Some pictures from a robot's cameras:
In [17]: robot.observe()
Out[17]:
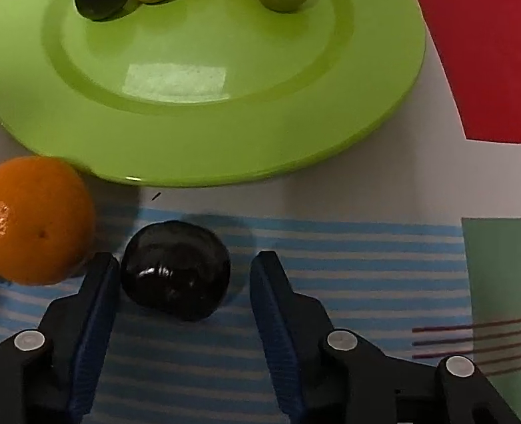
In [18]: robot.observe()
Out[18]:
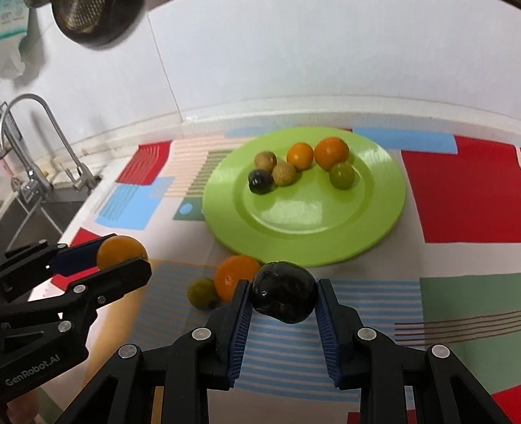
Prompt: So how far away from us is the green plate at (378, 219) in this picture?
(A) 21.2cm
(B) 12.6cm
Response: (A) 21.2cm

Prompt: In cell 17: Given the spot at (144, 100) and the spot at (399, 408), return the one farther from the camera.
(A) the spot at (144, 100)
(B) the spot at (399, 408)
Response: (A) the spot at (144, 100)

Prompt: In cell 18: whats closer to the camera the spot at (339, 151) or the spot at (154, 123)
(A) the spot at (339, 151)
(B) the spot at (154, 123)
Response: (A) the spot at (339, 151)

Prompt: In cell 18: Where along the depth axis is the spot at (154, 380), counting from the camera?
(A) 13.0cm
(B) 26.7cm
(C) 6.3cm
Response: (C) 6.3cm

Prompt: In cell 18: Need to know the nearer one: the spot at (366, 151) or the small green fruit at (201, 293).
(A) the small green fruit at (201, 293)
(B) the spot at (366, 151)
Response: (A) the small green fruit at (201, 293)

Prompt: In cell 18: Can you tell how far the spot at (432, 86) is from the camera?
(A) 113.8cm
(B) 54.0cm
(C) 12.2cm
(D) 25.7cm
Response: (D) 25.7cm

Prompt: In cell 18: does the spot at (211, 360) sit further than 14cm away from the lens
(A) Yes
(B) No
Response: (B) No

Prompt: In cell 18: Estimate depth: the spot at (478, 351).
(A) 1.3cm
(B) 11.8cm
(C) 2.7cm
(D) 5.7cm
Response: (B) 11.8cm

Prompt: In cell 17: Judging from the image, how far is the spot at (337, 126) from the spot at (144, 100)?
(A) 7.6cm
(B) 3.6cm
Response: (A) 7.6cm

